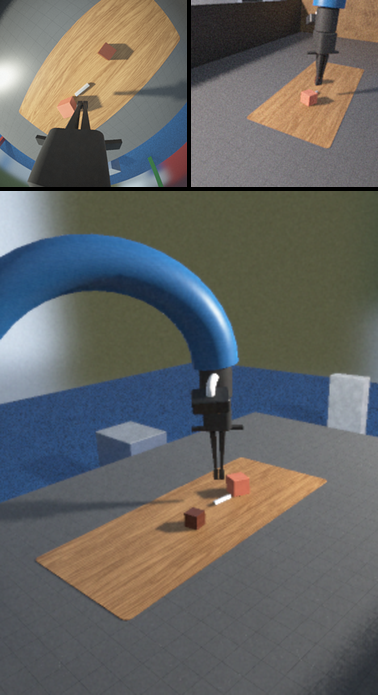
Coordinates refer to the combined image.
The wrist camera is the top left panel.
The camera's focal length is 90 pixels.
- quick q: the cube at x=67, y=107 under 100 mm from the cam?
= no
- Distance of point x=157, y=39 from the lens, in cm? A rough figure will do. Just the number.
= 17
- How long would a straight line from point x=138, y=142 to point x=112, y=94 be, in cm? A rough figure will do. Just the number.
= 25
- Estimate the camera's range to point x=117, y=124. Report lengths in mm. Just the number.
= 253
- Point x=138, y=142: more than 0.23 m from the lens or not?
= yes
